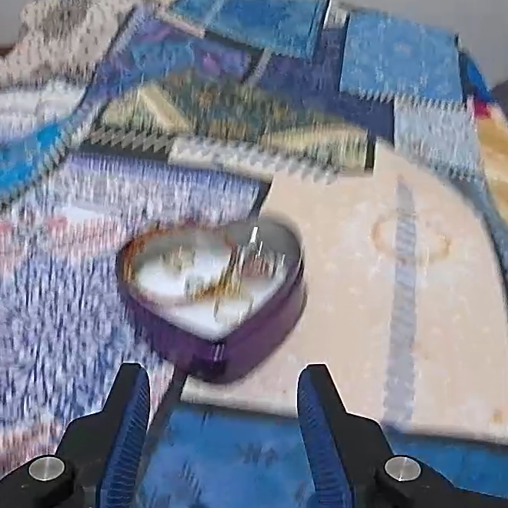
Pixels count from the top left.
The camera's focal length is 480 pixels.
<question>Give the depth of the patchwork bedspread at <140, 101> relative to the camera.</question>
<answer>Approximately 41.2 centimetres.</answer>
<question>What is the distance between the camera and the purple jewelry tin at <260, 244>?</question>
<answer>Approximately 25.6 centimetres.</answer>
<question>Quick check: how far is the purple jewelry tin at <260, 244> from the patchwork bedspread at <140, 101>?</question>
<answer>Approximately 22.7 centimetres.</answer>
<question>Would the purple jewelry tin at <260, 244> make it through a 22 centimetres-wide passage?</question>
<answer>Yes.</answer>
